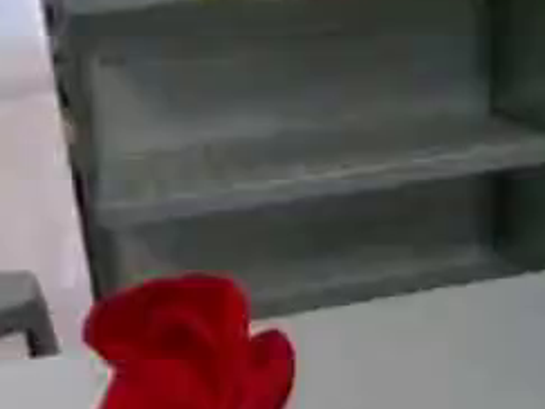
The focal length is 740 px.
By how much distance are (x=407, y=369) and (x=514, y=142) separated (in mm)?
1017

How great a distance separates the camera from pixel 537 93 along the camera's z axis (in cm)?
160.2

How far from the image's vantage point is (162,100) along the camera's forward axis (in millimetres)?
1615

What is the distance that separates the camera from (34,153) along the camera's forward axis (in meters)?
1.781

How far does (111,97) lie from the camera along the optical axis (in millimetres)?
1593

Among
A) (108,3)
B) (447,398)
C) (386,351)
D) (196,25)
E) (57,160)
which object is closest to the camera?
(447,398)

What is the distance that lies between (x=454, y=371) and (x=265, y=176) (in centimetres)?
88.7

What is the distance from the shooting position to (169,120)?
162.9cm

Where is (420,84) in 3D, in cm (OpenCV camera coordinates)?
(32.5, -26.3, 172.9)

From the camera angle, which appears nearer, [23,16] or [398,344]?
[398,344]

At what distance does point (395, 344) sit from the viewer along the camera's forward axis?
0.586 m

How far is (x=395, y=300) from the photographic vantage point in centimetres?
66.5

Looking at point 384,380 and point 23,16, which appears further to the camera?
point 23,16

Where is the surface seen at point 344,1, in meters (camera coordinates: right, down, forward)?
(0.147, -0.427, 1.648)

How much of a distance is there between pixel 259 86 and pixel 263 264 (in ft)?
1.311

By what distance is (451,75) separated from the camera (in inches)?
68.58

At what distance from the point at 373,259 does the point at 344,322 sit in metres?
1.151

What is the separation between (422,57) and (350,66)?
16.5cm

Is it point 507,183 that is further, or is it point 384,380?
point 507,183

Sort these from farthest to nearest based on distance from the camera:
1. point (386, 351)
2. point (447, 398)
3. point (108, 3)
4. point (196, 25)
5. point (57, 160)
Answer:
point (57, 160) > point (196, 25) > point (108, 3) > point (386, 351) > point (447, 398)

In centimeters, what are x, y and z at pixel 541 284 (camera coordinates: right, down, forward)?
(23.5, 7.2, 67.3)

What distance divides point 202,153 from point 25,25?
53.3cm

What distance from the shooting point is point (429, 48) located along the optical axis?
5.624ft
